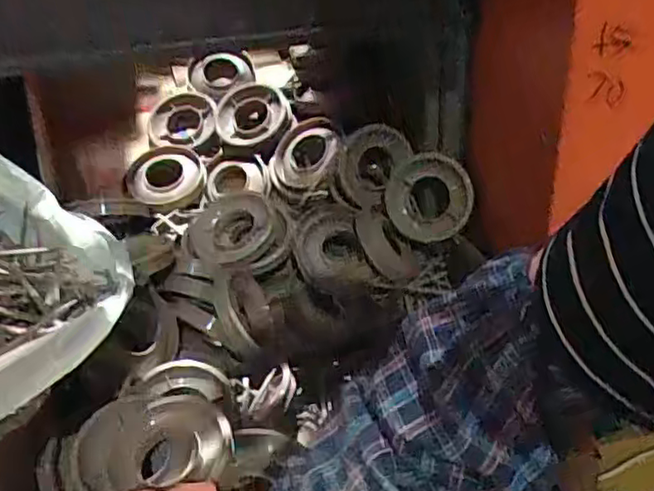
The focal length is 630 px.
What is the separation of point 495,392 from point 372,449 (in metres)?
0.084

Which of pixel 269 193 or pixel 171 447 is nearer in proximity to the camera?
pixel 171 447

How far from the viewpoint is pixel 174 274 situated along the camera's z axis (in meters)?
0.849

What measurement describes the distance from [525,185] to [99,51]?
70.6 centimetres

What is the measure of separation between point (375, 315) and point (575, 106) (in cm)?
44.0

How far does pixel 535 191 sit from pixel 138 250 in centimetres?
64.8

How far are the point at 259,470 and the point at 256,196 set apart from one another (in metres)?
0.436

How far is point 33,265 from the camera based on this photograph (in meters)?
0.761

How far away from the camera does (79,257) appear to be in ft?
2.425

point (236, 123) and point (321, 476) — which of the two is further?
point (236, 123)

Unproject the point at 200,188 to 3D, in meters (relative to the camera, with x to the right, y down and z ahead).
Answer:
(-0.213, -0.095, 1.051)

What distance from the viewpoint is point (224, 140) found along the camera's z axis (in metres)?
1.125

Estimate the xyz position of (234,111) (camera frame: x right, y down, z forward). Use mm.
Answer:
(-169, -243, 1138)

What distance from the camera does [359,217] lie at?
0.981m

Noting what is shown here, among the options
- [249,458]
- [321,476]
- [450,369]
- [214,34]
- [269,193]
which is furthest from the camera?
[269,193]

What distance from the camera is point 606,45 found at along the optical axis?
1.950 ft

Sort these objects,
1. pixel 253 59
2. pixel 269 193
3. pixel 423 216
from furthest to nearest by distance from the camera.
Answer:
pixel 253 59, pixel 269 193, pixel 423 216

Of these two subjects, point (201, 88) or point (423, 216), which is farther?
point (201, 88)

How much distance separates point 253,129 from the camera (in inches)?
44.47

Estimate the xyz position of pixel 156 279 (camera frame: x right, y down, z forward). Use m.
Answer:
(-0.228, 0.046, 0.837)

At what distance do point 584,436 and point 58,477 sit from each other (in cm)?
60.9

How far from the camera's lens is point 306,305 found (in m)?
0.925

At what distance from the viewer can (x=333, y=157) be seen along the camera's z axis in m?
1.010
